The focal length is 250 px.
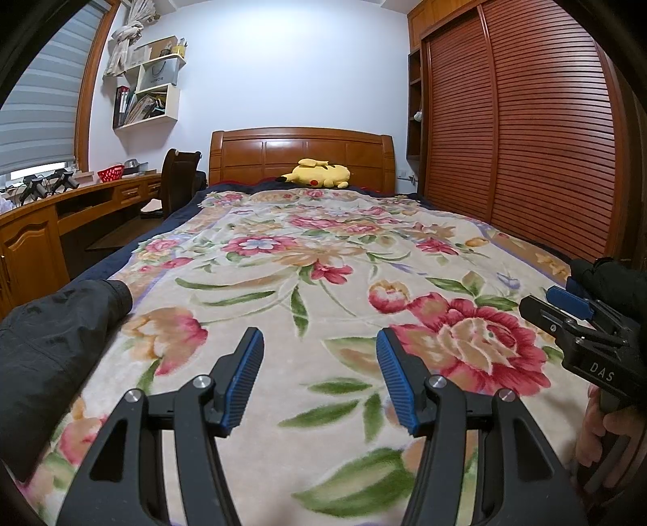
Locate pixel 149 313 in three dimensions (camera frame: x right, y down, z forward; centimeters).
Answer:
(-29.3, 7.6, 34.4)

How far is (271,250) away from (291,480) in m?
0.56

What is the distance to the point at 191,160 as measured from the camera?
124.1 cm

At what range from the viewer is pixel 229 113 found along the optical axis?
5.314 feet

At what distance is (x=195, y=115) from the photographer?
5.131ft

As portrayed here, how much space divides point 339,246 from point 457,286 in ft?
1.12

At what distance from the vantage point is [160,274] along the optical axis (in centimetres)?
48.5

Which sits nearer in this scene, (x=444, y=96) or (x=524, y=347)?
(x=524, y=347)

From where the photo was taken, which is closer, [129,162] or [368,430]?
[368,430]

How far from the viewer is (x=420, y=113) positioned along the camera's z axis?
4.951 ft

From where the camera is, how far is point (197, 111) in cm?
155.0

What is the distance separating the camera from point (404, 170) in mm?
2023

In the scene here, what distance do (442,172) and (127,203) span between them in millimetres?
2068

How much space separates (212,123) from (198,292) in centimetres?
183.5

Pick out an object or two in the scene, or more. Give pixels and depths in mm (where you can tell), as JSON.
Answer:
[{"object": "headboard", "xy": [301, 156], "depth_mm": 1758}, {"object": "wooden table", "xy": [61, 215]}, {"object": "slatted wooden wardrobe", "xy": [526, 142]}, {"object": "floral blanket", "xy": [324, 251], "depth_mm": 653}, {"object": "dark chair", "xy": [178, 178], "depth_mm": 1140}, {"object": "window blind", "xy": [37, 109]}]

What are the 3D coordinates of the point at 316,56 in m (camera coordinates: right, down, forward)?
(-0.042, -1.785, 1.522)

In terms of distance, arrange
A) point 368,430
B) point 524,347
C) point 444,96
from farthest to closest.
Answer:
point 444,96
point 524,347
point 368,430

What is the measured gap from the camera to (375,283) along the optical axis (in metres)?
0.50
